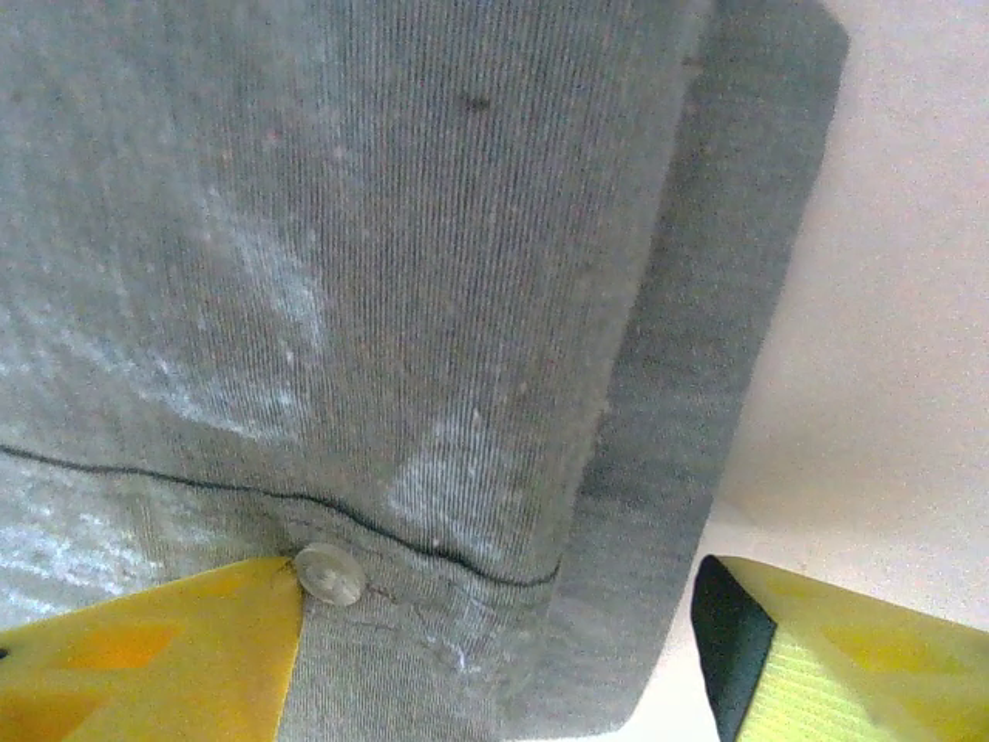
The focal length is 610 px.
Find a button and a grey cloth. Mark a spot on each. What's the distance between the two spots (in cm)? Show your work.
Button: at (328, 572), depth ~ 9.3 cm
Grey cloth: at (387, 232), depth ~ 7.0 cm
Offset across the image ~ 4.9 cm
Depth offset = 9.3 - 7.0 = 2.3 cm
Total distance = sqrt(offset across the image**2 + depth offset**2) = sqrt(4.9**2 + 2.3**2) = 5.4 cm
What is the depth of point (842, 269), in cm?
7.4
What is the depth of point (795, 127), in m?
0.068
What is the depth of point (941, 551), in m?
0.092
